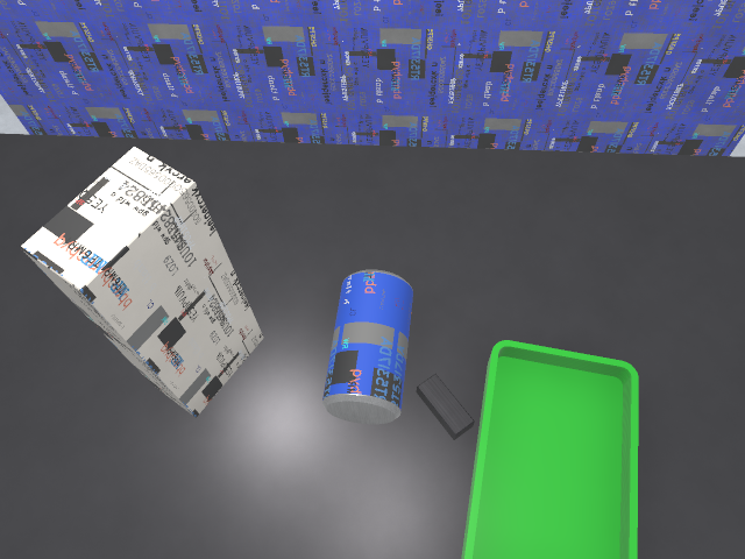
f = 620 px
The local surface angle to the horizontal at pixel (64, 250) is 0 degrees.
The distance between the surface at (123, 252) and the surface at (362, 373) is 21 cm.
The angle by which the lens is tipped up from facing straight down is 30 degrees.
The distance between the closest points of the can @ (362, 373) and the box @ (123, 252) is 7 cm.
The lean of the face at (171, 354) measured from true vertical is 0 degrees.
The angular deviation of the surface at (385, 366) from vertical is 57 degrees.
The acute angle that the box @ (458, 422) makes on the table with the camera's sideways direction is 55 degrees.
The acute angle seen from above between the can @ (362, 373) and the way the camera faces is 10 degrees.
